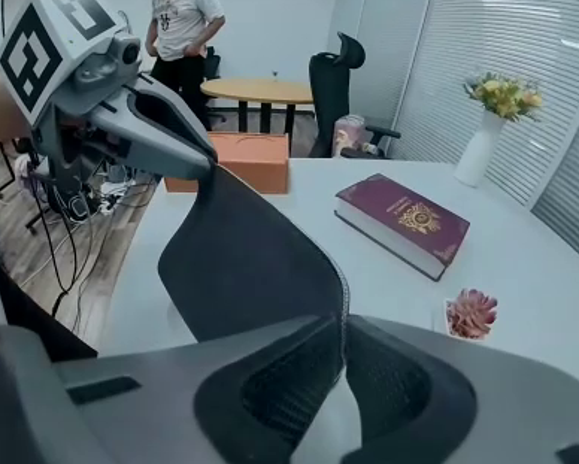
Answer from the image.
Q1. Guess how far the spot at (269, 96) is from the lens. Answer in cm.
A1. Approximately 121.9 centimeters

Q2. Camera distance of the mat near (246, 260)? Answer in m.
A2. Approximately 0.165 meters

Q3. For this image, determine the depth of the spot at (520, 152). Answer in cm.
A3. Approximately 55.2 centimeters

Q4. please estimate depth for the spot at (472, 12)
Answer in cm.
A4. Approximately 54.4 centimeters

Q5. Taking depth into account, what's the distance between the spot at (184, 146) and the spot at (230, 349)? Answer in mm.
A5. Approximately 158 millimeters

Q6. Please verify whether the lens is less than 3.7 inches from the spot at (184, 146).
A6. No

